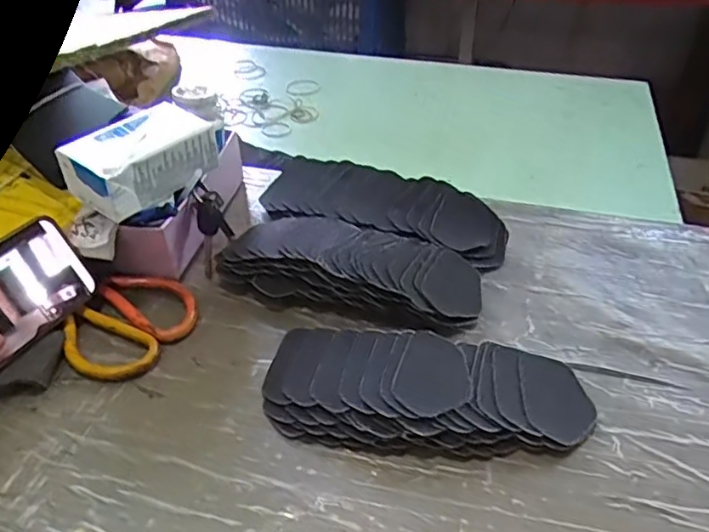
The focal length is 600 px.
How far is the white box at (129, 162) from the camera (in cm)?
48.8
